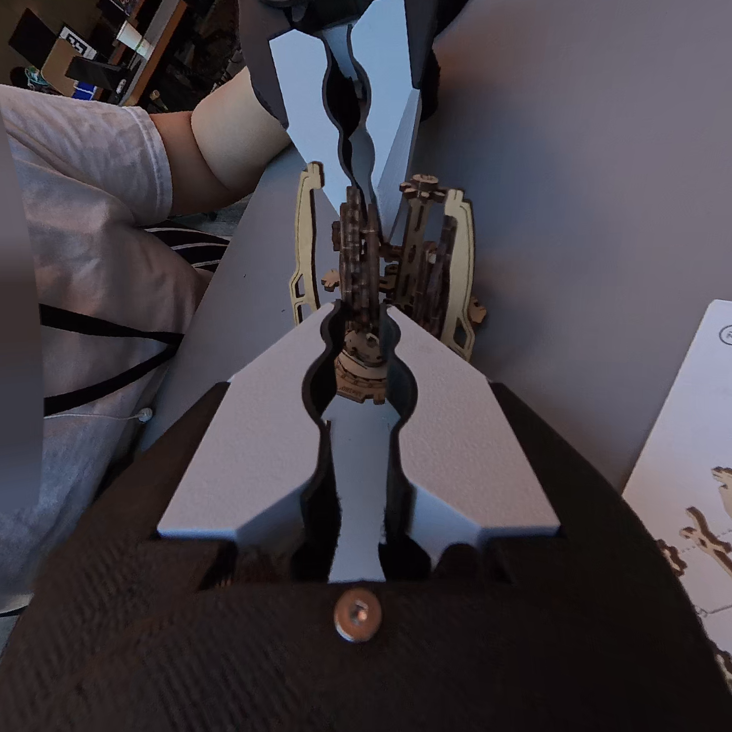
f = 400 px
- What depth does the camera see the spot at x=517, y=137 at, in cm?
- 18.9 cm
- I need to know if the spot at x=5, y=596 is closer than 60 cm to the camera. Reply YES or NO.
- YES
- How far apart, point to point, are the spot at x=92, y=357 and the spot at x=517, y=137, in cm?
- 34.4 cm
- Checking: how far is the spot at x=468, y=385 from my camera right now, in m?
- 0.094 m
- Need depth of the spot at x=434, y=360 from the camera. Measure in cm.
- 10.2 cm
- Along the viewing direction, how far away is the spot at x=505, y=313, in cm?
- 16.7 cm
